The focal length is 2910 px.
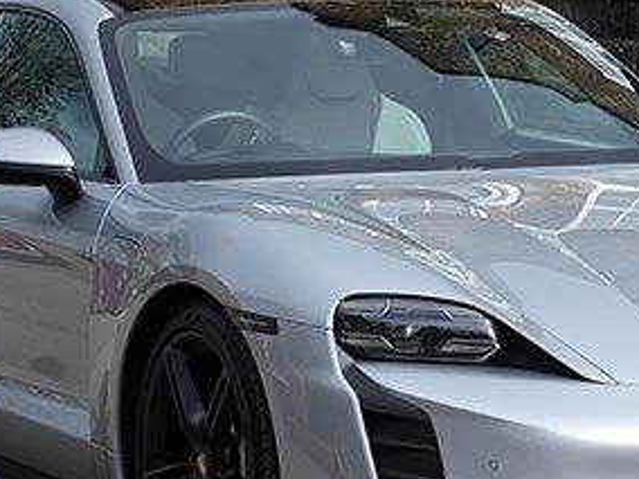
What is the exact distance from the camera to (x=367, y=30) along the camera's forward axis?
7199 millimetres

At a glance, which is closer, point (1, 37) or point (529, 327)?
point (529, 327)

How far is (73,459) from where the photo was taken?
6.65 meters

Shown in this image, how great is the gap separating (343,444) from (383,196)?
90cm

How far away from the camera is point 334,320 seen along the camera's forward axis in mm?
5740

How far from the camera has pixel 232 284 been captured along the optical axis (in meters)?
5.97

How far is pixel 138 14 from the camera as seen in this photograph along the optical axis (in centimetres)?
718

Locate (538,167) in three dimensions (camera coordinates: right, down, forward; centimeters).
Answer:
(52, -17, 690)

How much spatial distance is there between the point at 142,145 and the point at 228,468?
0.98m

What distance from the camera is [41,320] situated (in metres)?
6.76

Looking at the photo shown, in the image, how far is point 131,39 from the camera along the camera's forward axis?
7076 millimetres

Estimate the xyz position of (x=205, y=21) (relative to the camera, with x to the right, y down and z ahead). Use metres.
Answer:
(-0.28, -0.54, 7.14)

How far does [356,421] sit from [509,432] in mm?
307

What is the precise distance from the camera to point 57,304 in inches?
263

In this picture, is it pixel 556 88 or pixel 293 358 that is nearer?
pixel 293 358

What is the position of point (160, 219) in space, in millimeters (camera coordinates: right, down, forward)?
(-345, -44, 6339)

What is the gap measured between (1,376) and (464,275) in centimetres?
157

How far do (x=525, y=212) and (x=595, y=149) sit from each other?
787 millimetres

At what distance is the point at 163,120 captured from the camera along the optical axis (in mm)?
6826

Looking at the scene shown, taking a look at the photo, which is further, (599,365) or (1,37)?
(1,37)

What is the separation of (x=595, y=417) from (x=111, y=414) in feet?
4.32
